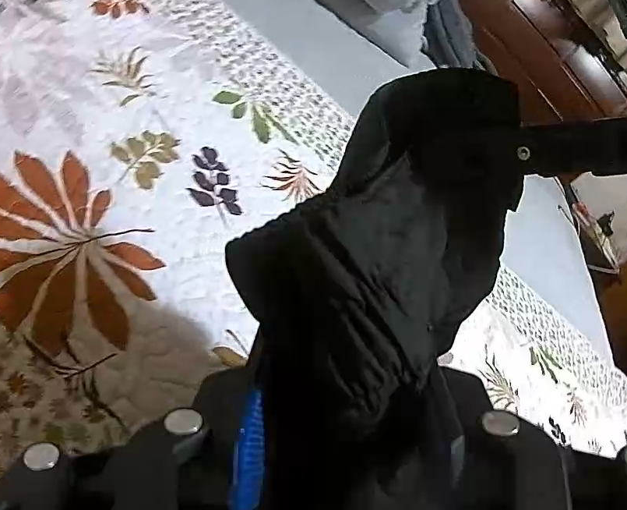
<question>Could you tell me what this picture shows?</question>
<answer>A gripper holds a dark, crumpled fabric item with a strap over a bed covered in a leaf-patterned spread.</answer>
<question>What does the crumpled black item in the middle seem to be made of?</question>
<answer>Fabric.</answer>
<question>Which has more distance from the camera: the spot at pixel (435,211) or the point seen at (378,298)? Return JSON.</question>
<answer>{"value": "spot at pixel (435,211)"}</answer>
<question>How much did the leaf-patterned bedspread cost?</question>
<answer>Can't tell from the photo.</answer>
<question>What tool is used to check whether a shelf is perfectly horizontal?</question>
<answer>A spirit level.</answer>
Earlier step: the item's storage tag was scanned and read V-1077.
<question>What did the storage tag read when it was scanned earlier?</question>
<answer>The storage tag read V-1077.</answer>
<question>Compute the norm of the vector from the bed seen at (26,111) to the point seen at (378,298). Measure in inches. Return JSON.</question>
<answer>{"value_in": 13.7}</answer>
<question>Identify the one closer to the camera: the bed seen at (26,111) or the spot at pixel (244,89). Return JSON.</question>
<answer>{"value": "bed seen at (26,111)"}</answer>
